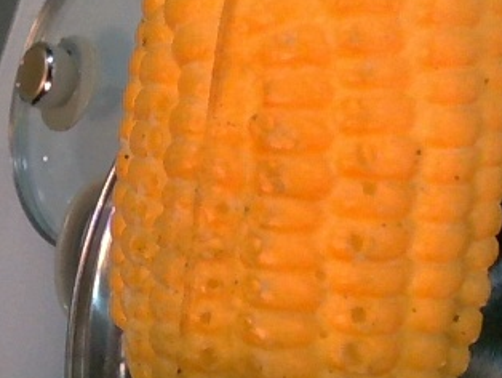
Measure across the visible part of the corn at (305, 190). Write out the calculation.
Actual size ≈ 4.6 cm
Opposite edges: (117, 169), (500, 212)
Size in pixels = √((500 − 117)² + (212 − 169)²) = 385 px
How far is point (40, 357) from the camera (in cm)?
50.6
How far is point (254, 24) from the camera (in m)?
0.066
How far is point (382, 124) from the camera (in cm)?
6.4
